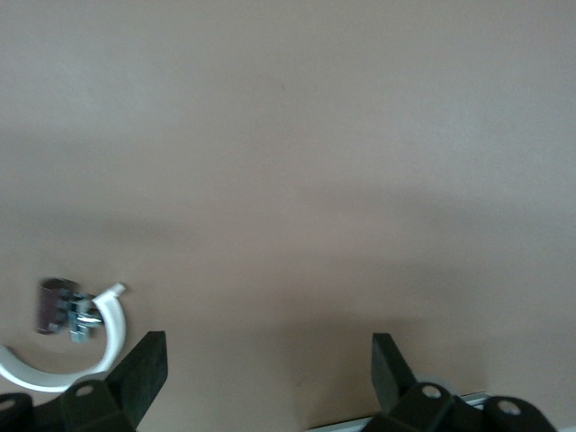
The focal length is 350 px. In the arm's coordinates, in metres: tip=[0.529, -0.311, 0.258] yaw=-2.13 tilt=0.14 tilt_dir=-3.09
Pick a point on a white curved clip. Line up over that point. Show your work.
White curved clip: at (14, 369)
Spot straight below the gripper: (265, 228)
Offset right in the picture ≈ -0.317 m
Offset up in the picture ≈ -0.166 m
Picture right, in the arm's axes = (cos(yaw), sin(yaw)) = (cos(-2.13), sin(-2.13)) = (-0.531, -0.848)
Picture up, in the arm's axes = (-sin(yaw), cos(yaw)) = (0.848, -0.531)
Move = offset right × picture right + offset up × picture up = -0.317 × (-0.531, -0.848) + (-0.166) × (0.848, -0.531) = (0.028, 0.357) m
Target = tip + move = (0.529, -0.311) + (0.028, 0.357) = (0.557, 0.046) m
Distance to move = √(0.028² + 0.357²) = 0.358 m
Lined up before moving (within 0.02 m)? 0.358 ≥ 0.02, so no
